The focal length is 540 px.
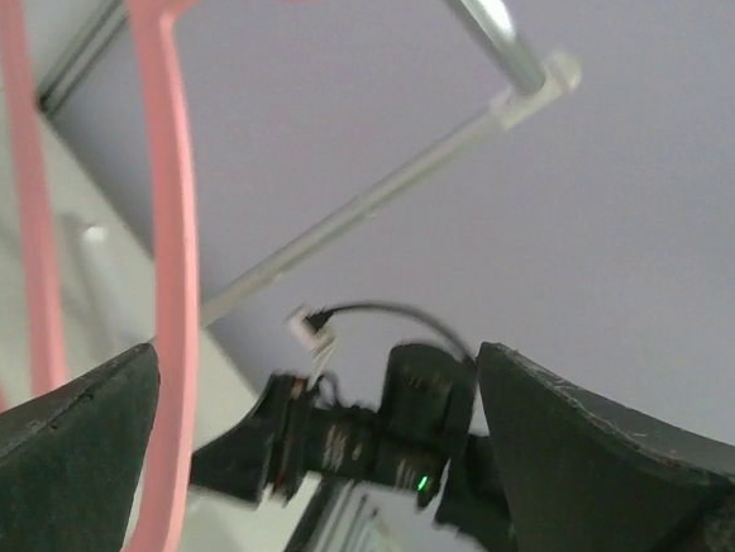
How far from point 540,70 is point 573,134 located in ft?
0.925

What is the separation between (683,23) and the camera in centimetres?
56.2

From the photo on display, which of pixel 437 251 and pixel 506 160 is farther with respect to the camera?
pixel 437 251

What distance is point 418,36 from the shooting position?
62.3 centimetres

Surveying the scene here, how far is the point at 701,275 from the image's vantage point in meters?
0.637

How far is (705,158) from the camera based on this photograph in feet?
1.961

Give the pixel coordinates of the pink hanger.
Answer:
[176,236]

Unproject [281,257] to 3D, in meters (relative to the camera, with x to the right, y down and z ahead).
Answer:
(-0.082, -0.017, 0.507)

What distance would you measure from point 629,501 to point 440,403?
31.6 cm

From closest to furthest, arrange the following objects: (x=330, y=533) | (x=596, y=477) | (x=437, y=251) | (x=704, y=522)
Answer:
(x=704, y=522), (x=596, y=477), (x=437, y=251), (x=330, y=533)

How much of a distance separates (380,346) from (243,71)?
0.411 meters

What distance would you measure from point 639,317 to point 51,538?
694mm

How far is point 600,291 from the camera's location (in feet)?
2.201

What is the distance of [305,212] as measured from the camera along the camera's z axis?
2.405 feet

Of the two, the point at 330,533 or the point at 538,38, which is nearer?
the point at 538,38

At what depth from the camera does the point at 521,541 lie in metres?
0.120

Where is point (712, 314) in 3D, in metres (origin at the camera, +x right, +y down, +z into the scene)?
(0.392, 0.044, 0.648)

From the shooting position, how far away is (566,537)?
0.324 ft
